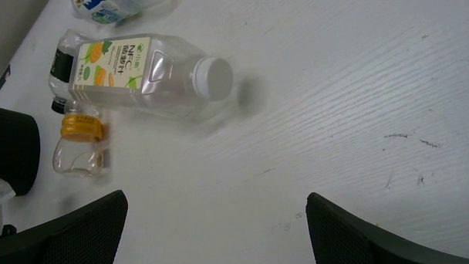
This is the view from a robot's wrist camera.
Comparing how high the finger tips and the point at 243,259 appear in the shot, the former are higher.
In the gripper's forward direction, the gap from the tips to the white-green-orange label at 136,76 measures 17.0 centimeters.
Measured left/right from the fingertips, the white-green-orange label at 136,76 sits 8.4 centimeters to the left.
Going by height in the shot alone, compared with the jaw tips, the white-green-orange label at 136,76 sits higher.
